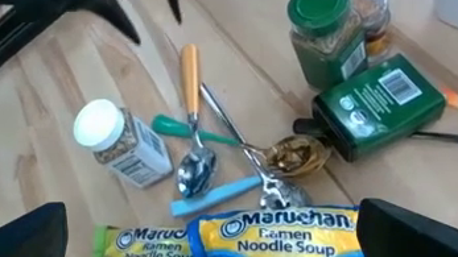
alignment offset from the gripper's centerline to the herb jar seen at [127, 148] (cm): left 5.9, then down 7.3
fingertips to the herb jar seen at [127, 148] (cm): 27.1
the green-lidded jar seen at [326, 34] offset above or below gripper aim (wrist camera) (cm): up 2.5
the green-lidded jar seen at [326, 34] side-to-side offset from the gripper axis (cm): right 9.3
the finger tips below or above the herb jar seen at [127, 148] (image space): below
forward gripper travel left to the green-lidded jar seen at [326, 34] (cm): 22.6
